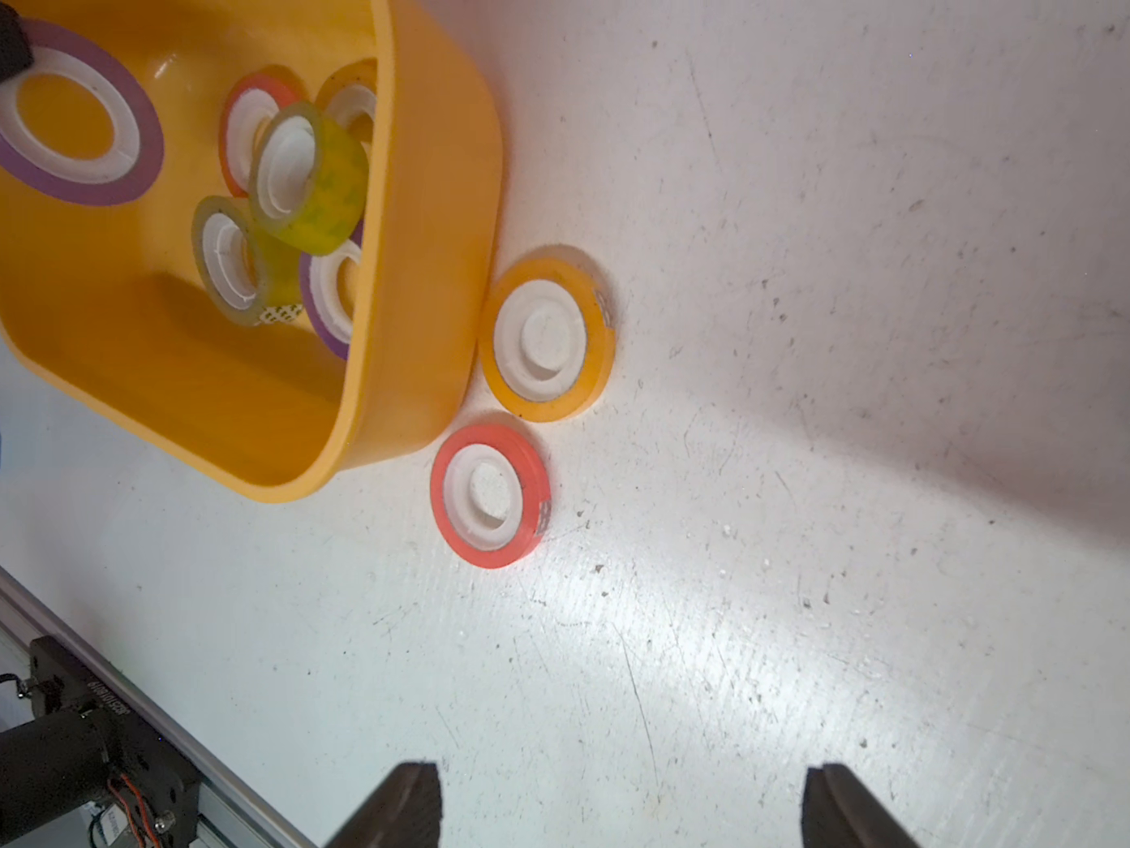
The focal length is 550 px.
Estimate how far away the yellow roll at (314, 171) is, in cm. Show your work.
Physical span ≈ 4.5 cm
Opposite edges: (274, 235), (342, 128)
Span in pixels = √((342 − 274)² + (235 − 128)²) = 127 px
Depth = focal length × physical span ÷ span in pixels = 550 × 4.5 ÷ 127 = 19.5 cm
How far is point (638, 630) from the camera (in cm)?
20.4
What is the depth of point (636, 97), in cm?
17.9
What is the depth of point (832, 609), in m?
0.174
